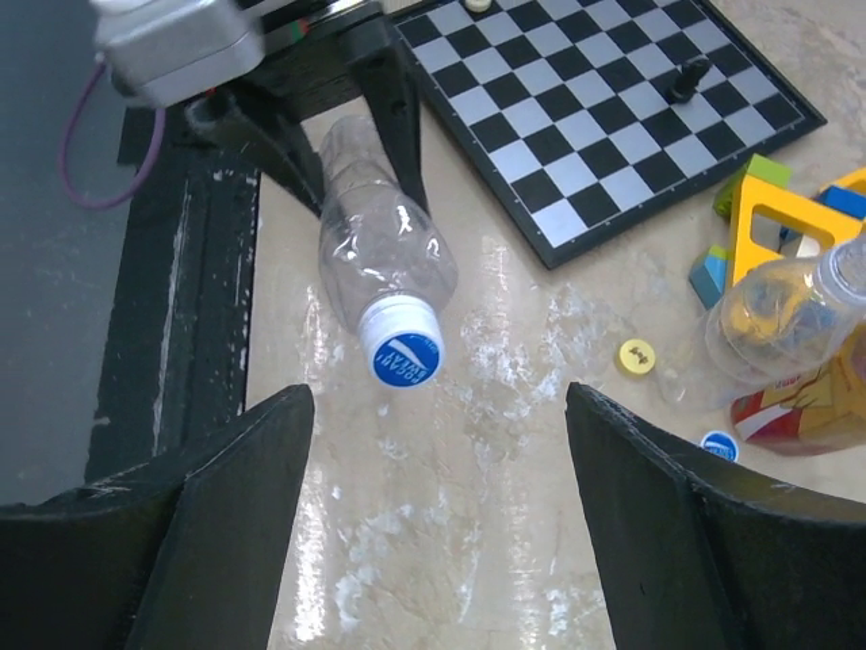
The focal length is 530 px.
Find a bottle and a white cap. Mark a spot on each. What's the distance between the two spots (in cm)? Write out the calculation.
Bottle: at (386, 263), depth ≈ 22.3 cm
White cap: at (398, 331), depth ≈ 18.7 cm
Difference across the image ≈ 3.0 cm
Depth difference = 22.3 − 18.7 = 3.6 cm
Straight-line distance = √(difference across the image² + depth difference²) = √(3.0² + 3.6²) = 4.7 cm
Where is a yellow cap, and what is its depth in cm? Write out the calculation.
Pixel: (636, 358)
Edge pixels: (623, 370), (649, 344)
Apparent size = √((649 − 623)² + (370 − 344)²) = 37 px
Actual size ≈ 3.0 cm
Depth = focal length × actual size ÷ apparent size = 530 × 3.0 ÷ 37 = 43.0 cm
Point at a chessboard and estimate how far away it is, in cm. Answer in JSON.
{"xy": [548, 88], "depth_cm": 49.8}
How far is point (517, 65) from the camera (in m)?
0.51
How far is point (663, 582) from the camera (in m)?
0.09
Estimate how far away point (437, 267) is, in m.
0.24
